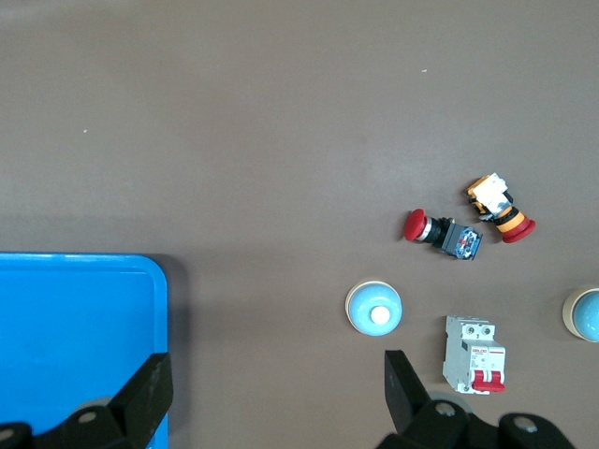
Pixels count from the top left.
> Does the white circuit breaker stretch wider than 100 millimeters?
Nope.
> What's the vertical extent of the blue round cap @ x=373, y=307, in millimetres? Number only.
44
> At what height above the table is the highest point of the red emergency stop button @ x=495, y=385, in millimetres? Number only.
72
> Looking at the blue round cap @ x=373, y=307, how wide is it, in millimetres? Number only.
58
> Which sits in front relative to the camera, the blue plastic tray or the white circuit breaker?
white circuit breaker
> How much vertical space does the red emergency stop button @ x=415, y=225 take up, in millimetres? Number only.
34
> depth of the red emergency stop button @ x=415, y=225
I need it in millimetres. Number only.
401
